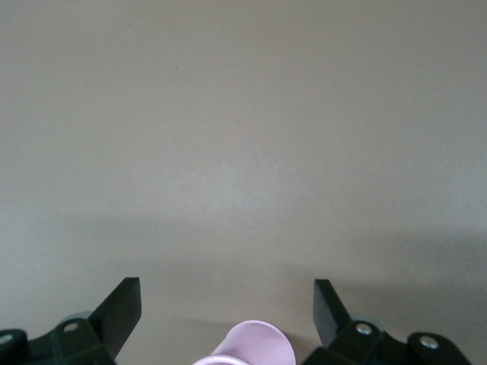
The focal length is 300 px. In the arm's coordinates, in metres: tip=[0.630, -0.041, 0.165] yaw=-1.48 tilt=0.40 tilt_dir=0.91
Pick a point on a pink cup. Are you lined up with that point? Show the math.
Pink cup: at (254, 342)
Going straight down, the gripper lands at: (282, 269)
Offset right in the image ≈ -0.021 m
Offset up in the image ≈ -0.062 m
Image right, in the arm's axes = (cos(yaw), sin(yaw)) = (cos(-1.48), sin(-1.48)) = (0.091, -0.996)
Image up, in the arm's axes = (-sin(yaw), cos(yaw)) = (0.996, 0.091)
Move = offset right × image right + offset up × image up = -0.021 × (0.091, -0.996) + (-0.062) × (0.996, 0.091) = (-0.064, 0.015) m
Target = tip + move = (0.630, -0.041) + (-0.064, 0.015) = (0.566, -0.026) m
Length of the move = √((-0.064)² + 0.015²) = 0.066 m
Lined up (within 0.02 m)? 0.066 ≥ 0.02, so no
